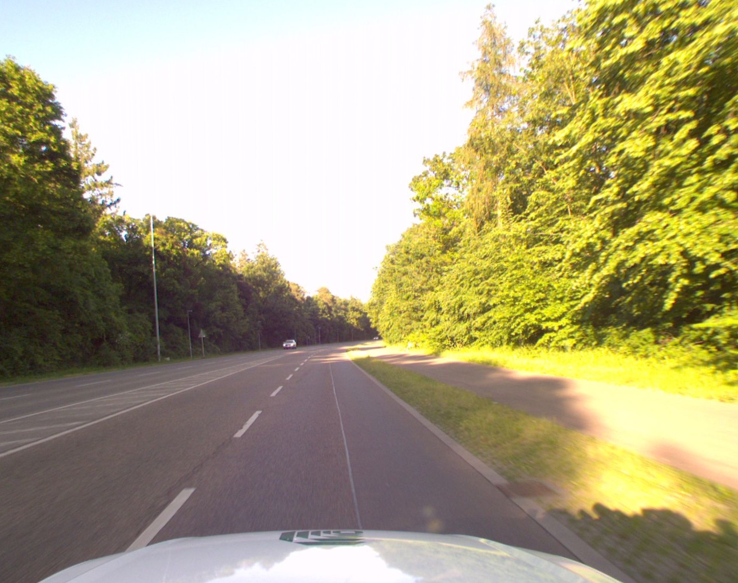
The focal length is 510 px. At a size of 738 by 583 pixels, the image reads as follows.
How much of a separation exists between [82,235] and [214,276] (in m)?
43.0

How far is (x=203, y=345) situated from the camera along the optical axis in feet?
203

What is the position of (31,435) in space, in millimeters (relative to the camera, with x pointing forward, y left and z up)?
(8196, 5934, -2481)

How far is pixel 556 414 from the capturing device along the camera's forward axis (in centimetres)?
973

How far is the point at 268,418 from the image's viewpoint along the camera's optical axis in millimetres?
9873

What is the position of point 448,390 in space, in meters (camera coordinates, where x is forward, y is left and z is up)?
(13.69, -2.03, -2.62)

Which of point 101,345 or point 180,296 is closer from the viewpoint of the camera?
point 101,345

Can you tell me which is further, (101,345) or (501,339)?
(101,345)

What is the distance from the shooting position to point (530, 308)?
23478 millimetres

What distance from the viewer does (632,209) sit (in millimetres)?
15816

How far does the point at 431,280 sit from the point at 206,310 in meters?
31.8

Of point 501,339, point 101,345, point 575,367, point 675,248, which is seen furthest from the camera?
point 101,345

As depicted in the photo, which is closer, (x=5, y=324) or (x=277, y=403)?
(x=277, y=403)

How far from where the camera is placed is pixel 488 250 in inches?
1067

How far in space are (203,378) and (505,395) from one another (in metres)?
13.8

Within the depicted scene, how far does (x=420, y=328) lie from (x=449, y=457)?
1663 inches

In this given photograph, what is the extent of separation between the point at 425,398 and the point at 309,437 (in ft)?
18.2

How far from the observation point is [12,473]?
18.7 ft

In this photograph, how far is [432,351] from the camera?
125 feet

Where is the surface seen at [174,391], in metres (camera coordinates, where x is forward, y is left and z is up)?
(15.85, 6.40, -3.21)

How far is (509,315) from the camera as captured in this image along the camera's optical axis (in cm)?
2209

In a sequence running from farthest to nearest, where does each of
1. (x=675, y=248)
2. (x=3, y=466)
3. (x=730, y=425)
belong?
(x=675, y=248), (x=730, y=425), (x=3, y=466)

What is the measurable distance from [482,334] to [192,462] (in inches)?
1057
